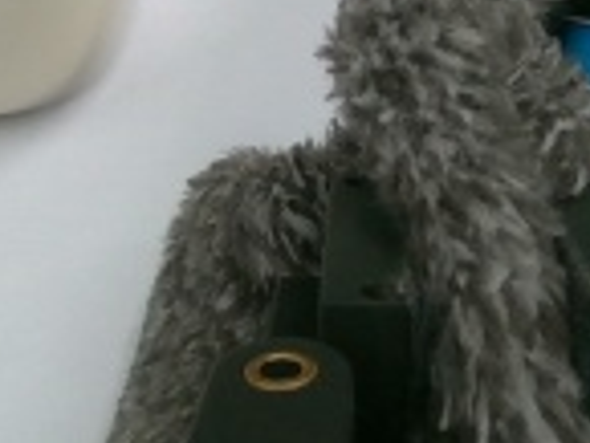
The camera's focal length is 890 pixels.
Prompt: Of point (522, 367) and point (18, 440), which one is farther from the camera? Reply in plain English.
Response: Point (18, 440) is the farther one.

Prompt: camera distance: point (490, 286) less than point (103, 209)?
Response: Yep

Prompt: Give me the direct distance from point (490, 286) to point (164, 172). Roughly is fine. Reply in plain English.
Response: roughly 172 mm

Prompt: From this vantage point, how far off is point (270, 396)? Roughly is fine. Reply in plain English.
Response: The depth is 72 mm.

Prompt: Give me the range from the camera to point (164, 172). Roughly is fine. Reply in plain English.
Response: Roughly 244 mm.

